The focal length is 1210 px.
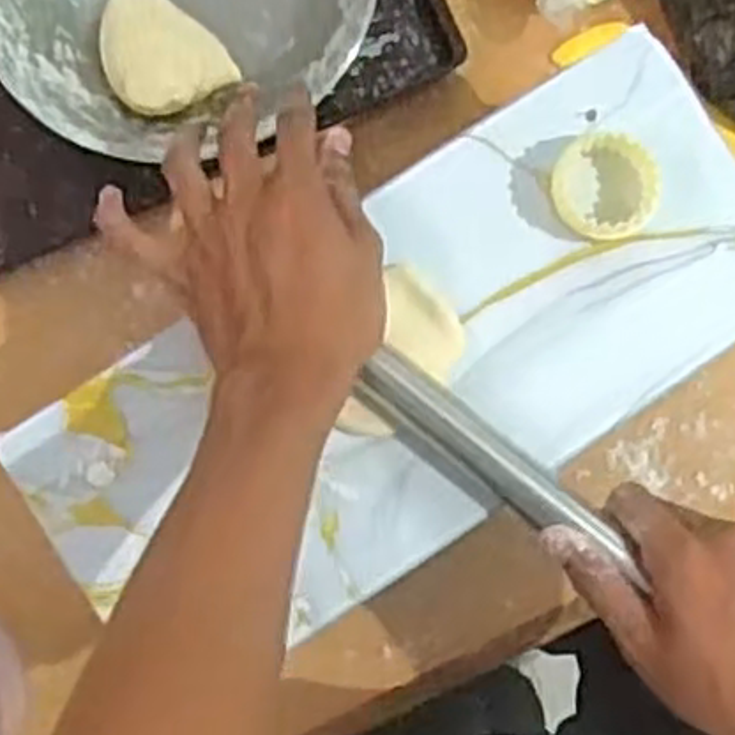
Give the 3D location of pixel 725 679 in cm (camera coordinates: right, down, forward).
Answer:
(15.3, 13.3, 50.9)

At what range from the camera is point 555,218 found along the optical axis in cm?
57.5

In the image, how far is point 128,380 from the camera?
0.58 m

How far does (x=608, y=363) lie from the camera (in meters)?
0.57

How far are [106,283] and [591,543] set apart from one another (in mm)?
346

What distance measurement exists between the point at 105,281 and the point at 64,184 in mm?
62

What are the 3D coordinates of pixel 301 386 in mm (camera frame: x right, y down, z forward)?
(-27, 7, 492)

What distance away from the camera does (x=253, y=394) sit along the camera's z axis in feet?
1.59

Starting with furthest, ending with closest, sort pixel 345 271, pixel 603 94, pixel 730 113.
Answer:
1. pixel 730 113
2. pixel 603 94
3. pixel 345 271

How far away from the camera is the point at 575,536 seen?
0.54 meters

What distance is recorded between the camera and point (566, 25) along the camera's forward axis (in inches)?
28.69

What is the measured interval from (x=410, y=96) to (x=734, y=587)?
1.190 feet

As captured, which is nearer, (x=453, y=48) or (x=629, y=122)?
(x=629, y=122)

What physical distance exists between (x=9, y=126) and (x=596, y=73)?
0.35 metres

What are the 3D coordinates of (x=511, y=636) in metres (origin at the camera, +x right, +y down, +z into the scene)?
(0.086, 0.160, 0.717)

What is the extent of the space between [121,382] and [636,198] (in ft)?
0.85

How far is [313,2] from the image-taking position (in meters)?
0.71

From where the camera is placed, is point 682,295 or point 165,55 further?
point 165,55

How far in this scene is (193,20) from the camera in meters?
0.71

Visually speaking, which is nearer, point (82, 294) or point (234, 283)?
point (234, 283)

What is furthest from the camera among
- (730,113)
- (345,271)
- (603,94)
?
(730,113)

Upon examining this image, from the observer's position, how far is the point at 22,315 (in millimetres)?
732

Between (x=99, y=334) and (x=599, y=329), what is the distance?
0.32 m
